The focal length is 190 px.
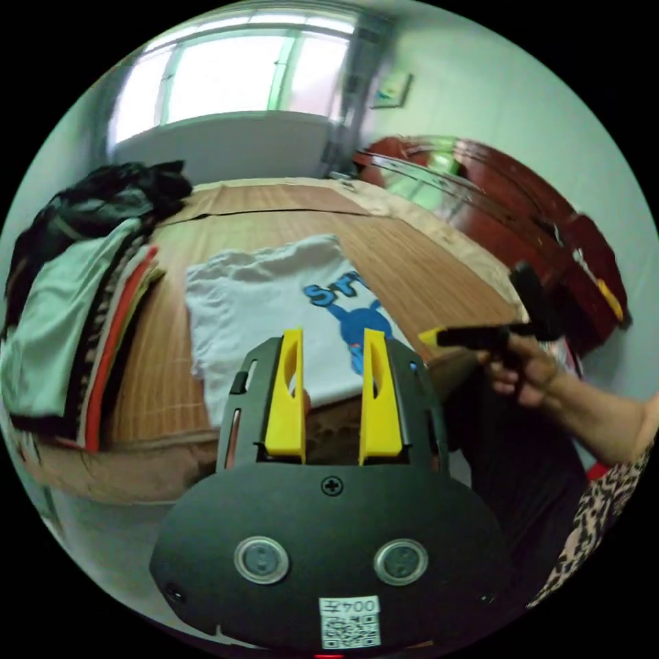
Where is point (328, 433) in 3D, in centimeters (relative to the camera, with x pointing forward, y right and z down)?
(25.7, -0.5, 14.1)

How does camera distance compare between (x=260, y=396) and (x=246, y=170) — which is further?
(x=246, y=170)

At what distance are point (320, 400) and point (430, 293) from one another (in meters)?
0.442

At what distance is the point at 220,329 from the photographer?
290mm

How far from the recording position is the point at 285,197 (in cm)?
92.2

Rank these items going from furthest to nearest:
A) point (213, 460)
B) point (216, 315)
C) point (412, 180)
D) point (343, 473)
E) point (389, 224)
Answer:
point (412, 180) → point (389, 224) → point (216, 315) → point (213, 460) → point (343, 473)

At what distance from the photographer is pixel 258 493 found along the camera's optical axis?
0.137 feet

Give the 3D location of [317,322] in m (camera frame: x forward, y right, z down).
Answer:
(0.335, -0.025, -0.022)

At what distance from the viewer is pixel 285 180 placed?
1279 mm

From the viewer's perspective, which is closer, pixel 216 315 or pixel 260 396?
pixel 260 396

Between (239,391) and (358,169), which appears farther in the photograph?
(358,169)

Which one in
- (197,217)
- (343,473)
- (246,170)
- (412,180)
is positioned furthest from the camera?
(246,170)

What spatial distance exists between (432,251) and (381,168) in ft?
4.198

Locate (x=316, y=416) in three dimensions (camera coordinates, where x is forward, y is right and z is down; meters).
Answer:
(0.250, -0.021, 0.110)

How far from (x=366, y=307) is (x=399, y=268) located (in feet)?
0.946

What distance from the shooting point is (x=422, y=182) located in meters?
1.044

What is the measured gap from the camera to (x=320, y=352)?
0.977ft

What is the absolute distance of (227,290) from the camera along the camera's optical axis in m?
0.339

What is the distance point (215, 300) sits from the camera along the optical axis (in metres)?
0.321

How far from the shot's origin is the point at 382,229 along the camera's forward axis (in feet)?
2.655

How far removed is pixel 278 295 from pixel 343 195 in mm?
1226

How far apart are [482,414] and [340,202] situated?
47.83 inches

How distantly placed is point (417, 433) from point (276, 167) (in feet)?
8.937
